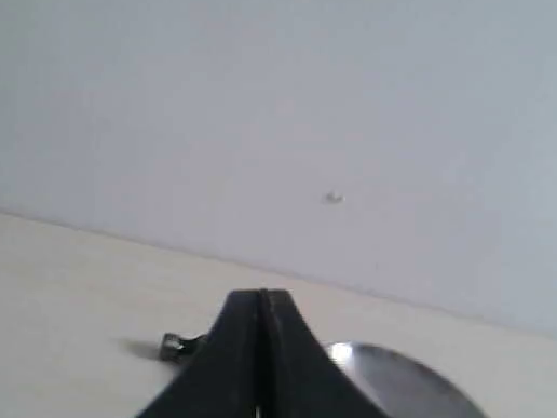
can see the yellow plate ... No.
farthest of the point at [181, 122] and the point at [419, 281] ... The point at [419, 281].
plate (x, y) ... [422, 399]
